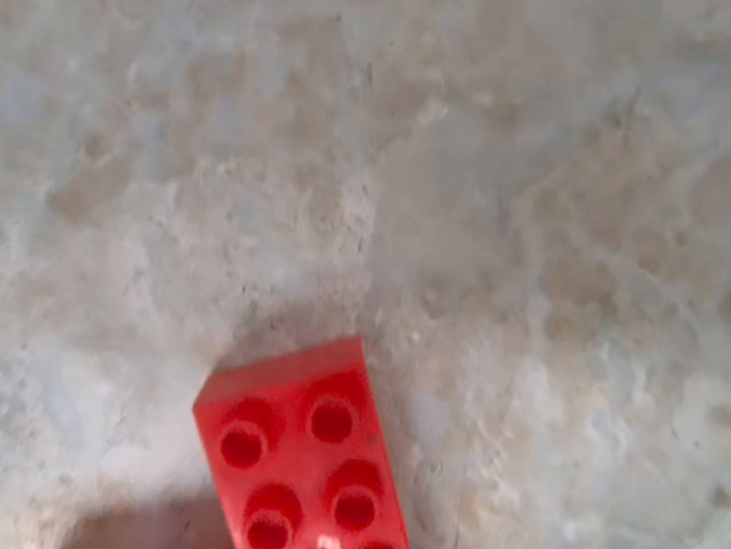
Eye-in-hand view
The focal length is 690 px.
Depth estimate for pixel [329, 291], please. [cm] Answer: About 14.5 cm
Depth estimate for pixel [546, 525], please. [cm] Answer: About 15.0 cm
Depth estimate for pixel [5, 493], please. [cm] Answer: About 14.5 cm
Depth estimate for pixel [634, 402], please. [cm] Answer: About 14.6 cm
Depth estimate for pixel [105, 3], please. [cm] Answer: About 13.7 cm
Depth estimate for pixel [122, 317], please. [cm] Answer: About 14.3 cm
